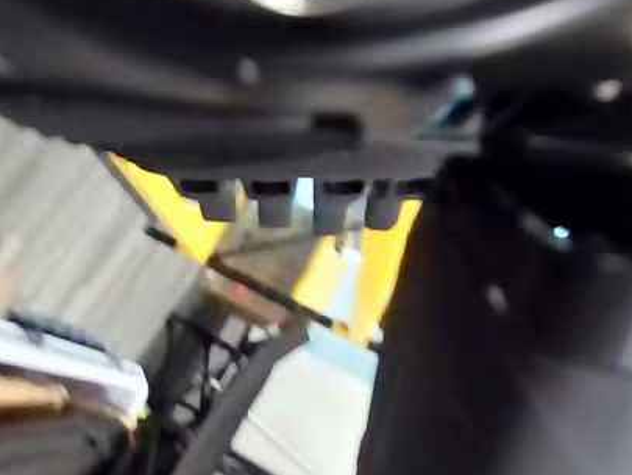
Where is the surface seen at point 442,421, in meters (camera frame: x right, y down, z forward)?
(0.014, 0.021, 0.052)

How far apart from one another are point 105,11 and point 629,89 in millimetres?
55

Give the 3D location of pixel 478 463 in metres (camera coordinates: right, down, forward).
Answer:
(0.017, 0.024, 0.048)

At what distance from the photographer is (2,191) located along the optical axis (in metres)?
0.96

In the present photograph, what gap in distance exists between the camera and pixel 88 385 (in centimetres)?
47.0

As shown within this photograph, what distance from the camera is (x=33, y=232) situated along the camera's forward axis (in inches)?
42.62

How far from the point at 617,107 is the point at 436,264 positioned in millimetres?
25

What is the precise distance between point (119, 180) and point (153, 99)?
4.530ft

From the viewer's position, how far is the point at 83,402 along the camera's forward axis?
0.46 m

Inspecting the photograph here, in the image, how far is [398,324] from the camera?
5.9 cm

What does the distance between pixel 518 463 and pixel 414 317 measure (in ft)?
0.06

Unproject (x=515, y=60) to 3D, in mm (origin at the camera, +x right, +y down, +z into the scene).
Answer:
(20, -18, 51)

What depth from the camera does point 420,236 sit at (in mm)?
57

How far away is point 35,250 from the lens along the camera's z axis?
43.81 inches

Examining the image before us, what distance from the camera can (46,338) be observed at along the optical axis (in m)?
0.43

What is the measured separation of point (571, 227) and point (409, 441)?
31 millimetres

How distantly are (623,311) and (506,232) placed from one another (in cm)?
1.2

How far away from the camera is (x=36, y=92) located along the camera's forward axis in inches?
2.04
